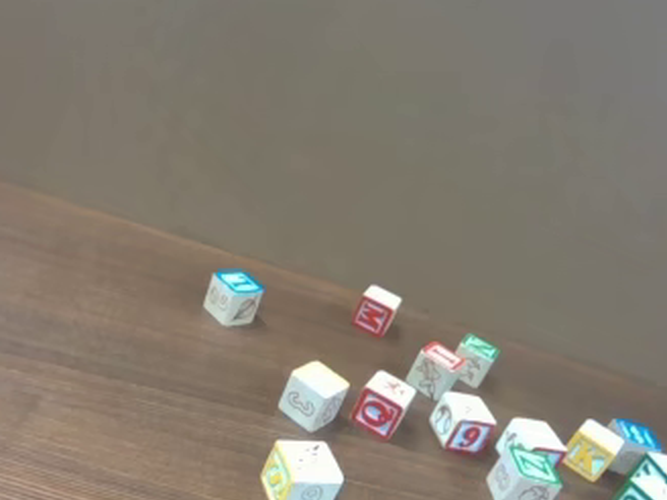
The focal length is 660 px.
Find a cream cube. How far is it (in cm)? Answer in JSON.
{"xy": [462, 421], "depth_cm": 44.4}
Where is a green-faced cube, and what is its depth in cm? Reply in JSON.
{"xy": [525, 484], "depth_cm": 40.6}
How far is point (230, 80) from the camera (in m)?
0.55
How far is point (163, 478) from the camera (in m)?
0.34
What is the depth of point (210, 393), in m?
0.42
